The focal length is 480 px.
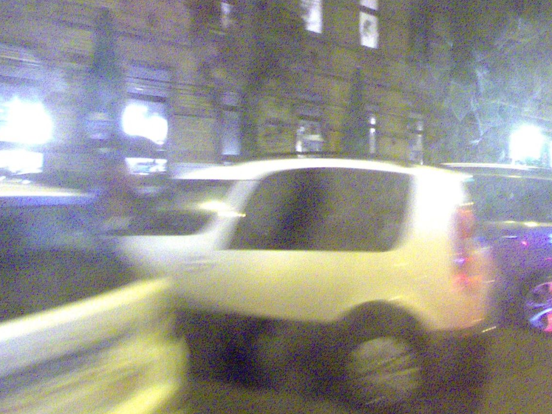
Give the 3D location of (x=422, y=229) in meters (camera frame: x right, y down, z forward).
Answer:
(0.94, 0.14, 2.99)

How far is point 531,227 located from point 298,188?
107 inches

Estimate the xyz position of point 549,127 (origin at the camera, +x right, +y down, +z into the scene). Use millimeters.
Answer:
(13029, -3614, 21321)

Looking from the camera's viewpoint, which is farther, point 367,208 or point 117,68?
point 117,68

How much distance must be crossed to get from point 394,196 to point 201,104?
9804 millimetres

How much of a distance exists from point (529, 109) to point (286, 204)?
68.8 ft

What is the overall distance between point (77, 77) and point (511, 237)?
9.44m

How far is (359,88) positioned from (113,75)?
20.1 feet

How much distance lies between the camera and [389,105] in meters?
15.7

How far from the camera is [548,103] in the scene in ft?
70.2

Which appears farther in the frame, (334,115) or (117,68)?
(334,115)

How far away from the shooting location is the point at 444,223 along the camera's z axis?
299 centimetres

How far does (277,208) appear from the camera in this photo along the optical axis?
3448 millimetres

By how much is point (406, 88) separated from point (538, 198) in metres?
12.4

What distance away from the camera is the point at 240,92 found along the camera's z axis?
9383mm

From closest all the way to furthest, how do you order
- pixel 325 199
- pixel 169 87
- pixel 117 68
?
pixel 325 199, pixel 117 68, pixel 169 87

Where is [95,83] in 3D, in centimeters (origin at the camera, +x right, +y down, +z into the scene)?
(-317, -212, 895)

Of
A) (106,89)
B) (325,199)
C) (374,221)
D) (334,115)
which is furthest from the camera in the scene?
(334,115)

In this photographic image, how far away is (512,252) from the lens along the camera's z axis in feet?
15.0

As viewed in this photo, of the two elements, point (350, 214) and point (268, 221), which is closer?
point (350, 214)

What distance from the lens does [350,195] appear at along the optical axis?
3238mm

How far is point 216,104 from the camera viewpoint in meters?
12.5

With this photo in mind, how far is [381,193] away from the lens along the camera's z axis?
3.22 m
